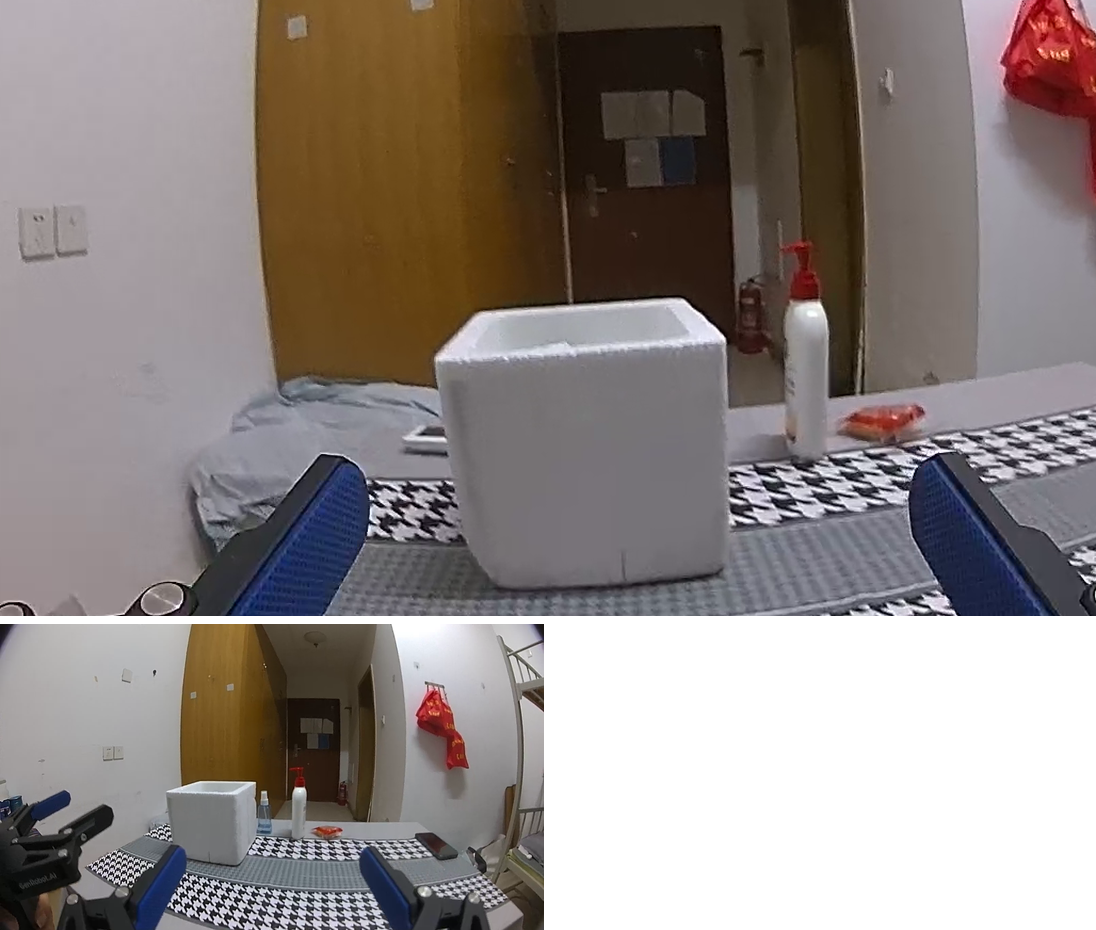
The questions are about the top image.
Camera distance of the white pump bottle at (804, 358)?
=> Approximately 56.4 cm
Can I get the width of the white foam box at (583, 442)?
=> Approximately 16.9 cm
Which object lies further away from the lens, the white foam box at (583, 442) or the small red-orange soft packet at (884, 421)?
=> The small red-orange soft packet
